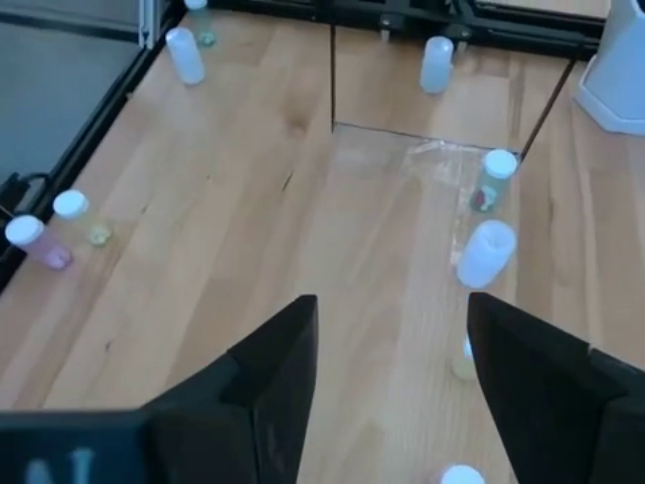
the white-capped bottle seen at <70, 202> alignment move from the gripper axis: 275 millimetres left / 52 millimetres down.
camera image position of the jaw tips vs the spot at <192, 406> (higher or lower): Higher.
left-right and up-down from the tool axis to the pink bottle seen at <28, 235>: 301 millimetres left / 75 millimetres down.
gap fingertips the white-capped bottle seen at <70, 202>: 398 millimetres.
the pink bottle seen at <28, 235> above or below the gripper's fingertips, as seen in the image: Above.
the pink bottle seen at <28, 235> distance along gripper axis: 258 millimetres.
